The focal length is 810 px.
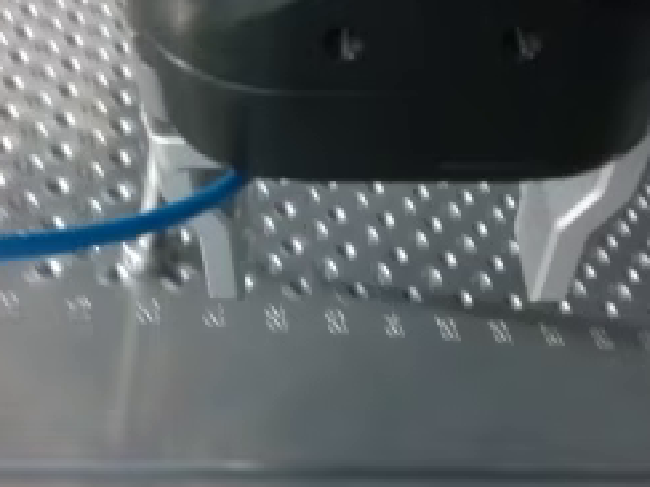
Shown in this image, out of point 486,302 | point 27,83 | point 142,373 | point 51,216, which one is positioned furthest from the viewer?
point 27,83

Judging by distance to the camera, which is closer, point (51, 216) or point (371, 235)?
point (51, 216)

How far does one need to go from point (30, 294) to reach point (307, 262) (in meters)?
0.091

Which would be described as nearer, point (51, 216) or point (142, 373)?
point (142, 373)

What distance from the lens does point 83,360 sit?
0.225 metres

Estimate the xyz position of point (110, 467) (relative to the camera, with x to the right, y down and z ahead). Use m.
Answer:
(-0.054, 0.056, 0.203)

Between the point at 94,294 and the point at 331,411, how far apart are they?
80mm

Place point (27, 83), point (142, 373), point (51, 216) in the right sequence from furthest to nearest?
point (27, 83), point (51, 216), point (142, 373)

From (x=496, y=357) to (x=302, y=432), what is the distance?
0.078 m

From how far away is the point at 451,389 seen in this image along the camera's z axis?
253 mm

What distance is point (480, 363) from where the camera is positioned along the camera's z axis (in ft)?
0.871

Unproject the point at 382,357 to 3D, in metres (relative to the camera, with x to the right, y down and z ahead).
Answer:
(0.018, 0.036, 0.255)

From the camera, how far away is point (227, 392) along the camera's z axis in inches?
9.05

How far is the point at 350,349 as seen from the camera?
0.835 feet

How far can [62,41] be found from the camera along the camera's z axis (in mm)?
345

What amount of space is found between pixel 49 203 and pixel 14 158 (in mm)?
26

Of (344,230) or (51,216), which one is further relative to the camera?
(344,230)

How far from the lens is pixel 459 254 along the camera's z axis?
30.6cm

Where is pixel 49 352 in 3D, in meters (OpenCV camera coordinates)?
(-0.076, 0.030, 0.224)

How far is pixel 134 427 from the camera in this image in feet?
0.702

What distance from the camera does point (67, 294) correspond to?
242 mm

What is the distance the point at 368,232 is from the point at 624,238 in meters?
0.118

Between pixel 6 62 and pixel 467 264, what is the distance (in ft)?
0.650
